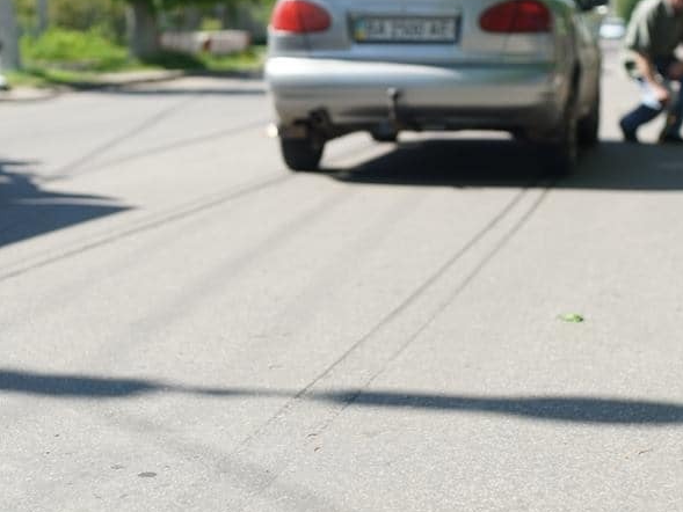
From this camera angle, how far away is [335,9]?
10.2 m

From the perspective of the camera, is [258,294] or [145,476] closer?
[145,476]

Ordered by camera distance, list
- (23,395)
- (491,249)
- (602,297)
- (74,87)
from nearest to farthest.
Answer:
(23,395), (602,297), (491,249), (74,87)

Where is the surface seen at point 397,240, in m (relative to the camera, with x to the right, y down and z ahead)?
(0.28, -0.08, 8.17)

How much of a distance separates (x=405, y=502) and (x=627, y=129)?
1063cm

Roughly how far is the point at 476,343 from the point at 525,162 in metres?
6.66

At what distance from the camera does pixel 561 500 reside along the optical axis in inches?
154

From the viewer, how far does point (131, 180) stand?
36.4 feet

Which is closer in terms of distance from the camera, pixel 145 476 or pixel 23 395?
pixel 145 476

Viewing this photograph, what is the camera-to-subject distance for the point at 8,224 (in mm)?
8800

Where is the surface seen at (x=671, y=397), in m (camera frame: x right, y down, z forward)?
(1.00, 0.43, 4.94)

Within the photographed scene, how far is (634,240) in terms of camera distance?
8.16 metres

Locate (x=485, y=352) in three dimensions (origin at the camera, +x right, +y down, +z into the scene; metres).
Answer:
(0.49, 0.33, 5.56)

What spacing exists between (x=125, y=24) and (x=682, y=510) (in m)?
55.0

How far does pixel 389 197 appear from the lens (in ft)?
32.6

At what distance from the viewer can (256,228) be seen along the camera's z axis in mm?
8526

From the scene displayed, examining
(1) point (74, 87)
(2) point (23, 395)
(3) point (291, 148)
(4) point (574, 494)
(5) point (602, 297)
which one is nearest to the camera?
(4) point (574, 494)

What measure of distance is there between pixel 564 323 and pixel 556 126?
454cm

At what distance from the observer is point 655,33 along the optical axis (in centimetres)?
1349

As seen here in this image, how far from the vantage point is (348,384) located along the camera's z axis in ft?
16.8

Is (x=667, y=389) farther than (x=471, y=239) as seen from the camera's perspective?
No

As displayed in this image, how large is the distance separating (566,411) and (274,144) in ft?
31.4

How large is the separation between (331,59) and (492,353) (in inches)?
196
